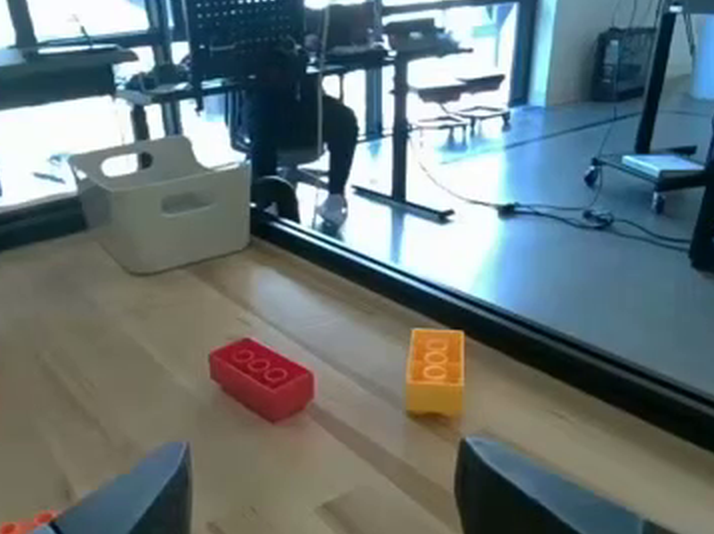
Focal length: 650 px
**How does the white bin at 167,213 compare with the red block at 269,383 in distance from the camera? Answer farther or closer.**
farther

**Moving the red block at 269,383 toward the white bin at 167,213: up or down, as seen in the picture?**
up

**Quick check: is the red block at 269,383 more than 69 mm wide? True or false?**
false

**camera fixed. does the white bin at 167,213 move left or right to get centred horizontally?**
right

